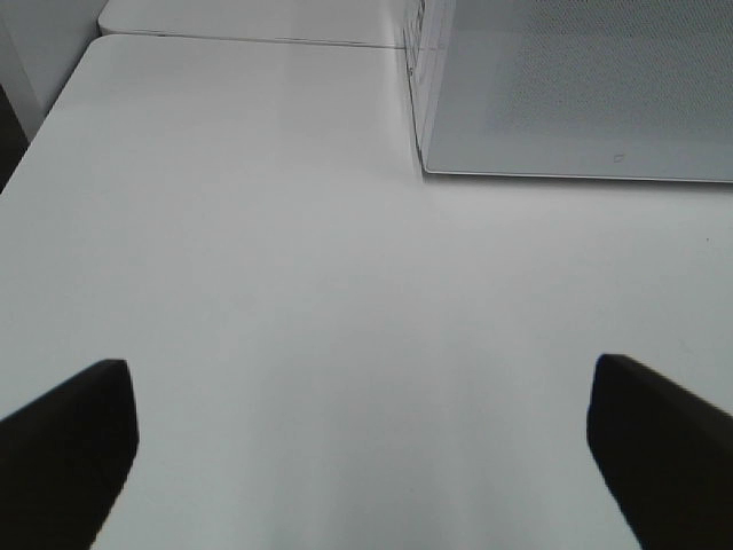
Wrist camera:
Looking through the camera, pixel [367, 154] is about 530mm away.
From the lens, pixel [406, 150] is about 537mm away.
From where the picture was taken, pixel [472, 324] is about 405mm away.
